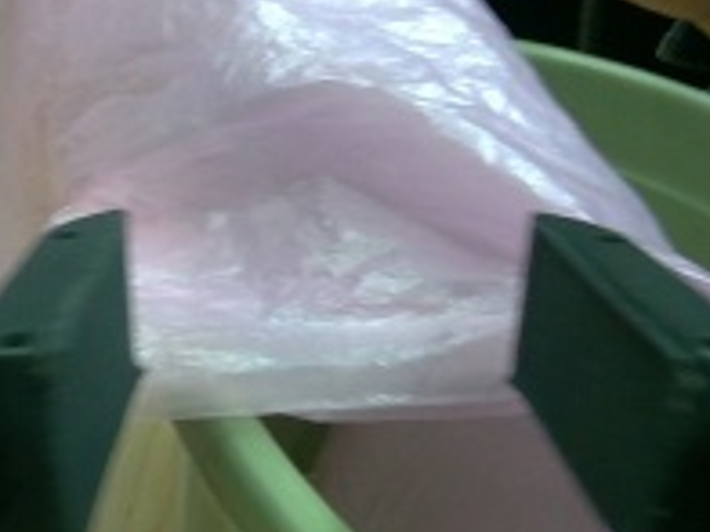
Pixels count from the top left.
Query: depth from camera for the spot at pixel <266, 262>
[inches] Reply in plain English.
Result: Looks like 5.5 inches.
Query: How far away from the viewer does the spot at pixel <88, 392> sit in inches? Reply in plain English.
Result: Estimated at 3.2 inches.
Query: Tell me if the spot at pixel <219, 190> is beyond 3 inches from the camera.
Result: yep
Query: So how far away from us is the spot at pixel <67, 494> in this picture in inches? Reply in plain English.
Result: Roughly 3.0 inches from the viewpoint.
Query: How far is the spot at pixel <266, 262> from the spot at pixel <219, 190> in inches? Reply in plain English.
Result: About 0.8 inches, straight-line.
Query: Could you estimate how far the spot at pixel <675, 403> is from the camera in inches? Reply in plain English.
Result: Close to 3.0 inches.
